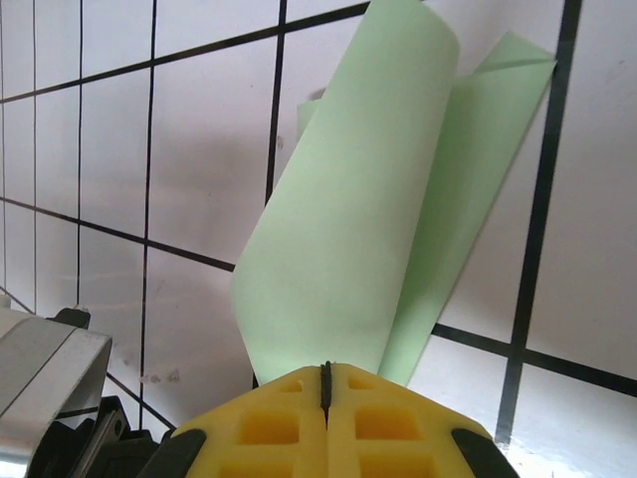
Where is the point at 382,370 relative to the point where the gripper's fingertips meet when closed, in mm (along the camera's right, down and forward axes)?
(20, 8, 39)

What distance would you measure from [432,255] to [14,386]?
0.377 ft

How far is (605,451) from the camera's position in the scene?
0.309 ft

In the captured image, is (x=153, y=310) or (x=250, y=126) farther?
(x=153, y=310)

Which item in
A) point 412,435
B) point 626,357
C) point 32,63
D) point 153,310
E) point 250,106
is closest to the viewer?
point 412,435

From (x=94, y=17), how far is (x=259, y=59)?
17.4cm

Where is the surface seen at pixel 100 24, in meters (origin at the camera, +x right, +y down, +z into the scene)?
(-0.142, -0.142, 0.253)

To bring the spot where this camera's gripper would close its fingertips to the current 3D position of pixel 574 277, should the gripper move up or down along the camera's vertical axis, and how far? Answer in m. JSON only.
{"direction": "up", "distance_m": 0.026}

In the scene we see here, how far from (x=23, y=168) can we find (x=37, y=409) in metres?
0.36

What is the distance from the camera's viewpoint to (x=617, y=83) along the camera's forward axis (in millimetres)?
90

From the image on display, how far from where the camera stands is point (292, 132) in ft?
0.50

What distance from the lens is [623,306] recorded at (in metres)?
0.09

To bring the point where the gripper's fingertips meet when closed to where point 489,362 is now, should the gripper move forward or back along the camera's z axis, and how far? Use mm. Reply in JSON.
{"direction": "forward", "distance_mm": 17}

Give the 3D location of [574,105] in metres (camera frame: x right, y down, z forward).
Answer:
(0.063, -0.034, 0.095)

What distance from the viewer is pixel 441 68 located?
4.06 inches

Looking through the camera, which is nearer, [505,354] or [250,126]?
[505,354]

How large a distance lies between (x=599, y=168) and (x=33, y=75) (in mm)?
419

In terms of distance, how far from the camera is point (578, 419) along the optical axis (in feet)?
0.32

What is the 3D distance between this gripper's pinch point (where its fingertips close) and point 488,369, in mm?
49

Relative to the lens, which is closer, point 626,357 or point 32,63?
point 626,357

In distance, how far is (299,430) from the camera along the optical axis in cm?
6.4

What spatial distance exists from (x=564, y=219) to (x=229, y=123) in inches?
5.40

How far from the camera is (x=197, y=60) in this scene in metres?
0.19

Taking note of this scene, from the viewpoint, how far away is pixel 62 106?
30.0 cm

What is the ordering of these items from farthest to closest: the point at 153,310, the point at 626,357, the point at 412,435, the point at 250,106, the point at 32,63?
the point at 32,63, the point at 153,310, the point at 250,106, the point at 626,357, the point at 412,435

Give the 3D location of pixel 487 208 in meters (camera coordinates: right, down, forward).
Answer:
(0.047, -0.010, 0.109)

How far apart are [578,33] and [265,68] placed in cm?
11.0
